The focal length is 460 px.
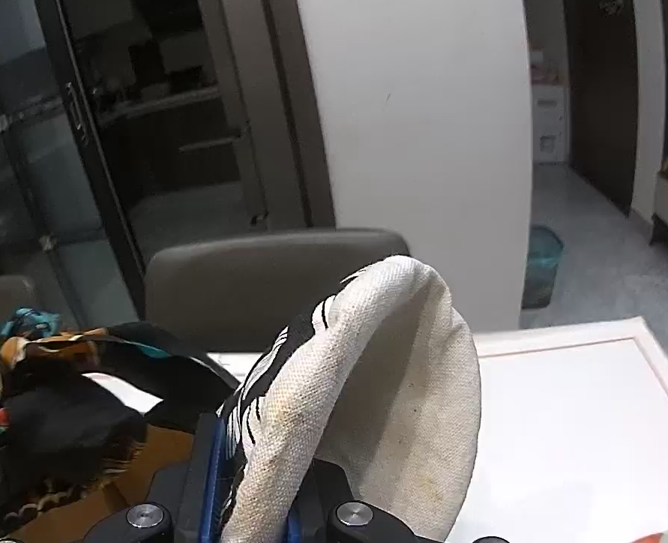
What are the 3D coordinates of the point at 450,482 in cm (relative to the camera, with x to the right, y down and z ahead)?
(3.5, 5.9, 12.0)

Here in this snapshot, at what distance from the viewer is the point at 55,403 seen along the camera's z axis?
12.6cm

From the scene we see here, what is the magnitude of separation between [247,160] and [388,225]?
541 millimetres

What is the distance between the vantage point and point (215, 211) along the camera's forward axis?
9.639 feet

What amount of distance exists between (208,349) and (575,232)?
2.260 metres

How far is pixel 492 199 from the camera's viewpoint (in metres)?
1.287

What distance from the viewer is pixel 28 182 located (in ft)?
4.616

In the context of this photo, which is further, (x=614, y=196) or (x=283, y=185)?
(x=614, y=196)

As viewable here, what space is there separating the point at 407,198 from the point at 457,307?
0.417m

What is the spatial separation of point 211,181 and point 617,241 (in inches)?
107.20

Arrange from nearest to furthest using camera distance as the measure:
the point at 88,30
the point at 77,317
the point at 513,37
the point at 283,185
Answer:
the point at 513,37 → the point at 283,185 → the point at 77,317 → the point at 88,30

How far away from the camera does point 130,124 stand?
3076 millimetres

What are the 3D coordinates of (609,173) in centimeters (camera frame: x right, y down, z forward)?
(178.5, -63.5, 253.0)

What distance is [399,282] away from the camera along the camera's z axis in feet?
0.358

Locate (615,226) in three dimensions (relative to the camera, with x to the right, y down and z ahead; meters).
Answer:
(1.630, -0.280, 2.287)

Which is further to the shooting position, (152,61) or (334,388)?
(152,61)

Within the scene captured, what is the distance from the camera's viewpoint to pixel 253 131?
1.462 meters

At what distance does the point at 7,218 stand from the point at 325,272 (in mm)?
1564

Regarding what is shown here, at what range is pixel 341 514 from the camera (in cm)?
7.7

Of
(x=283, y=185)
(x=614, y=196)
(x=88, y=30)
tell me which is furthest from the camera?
(x=88, y=30)

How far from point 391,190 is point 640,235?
1.803 metres

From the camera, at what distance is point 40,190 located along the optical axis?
1.429 m

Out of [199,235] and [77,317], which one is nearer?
[77,317]
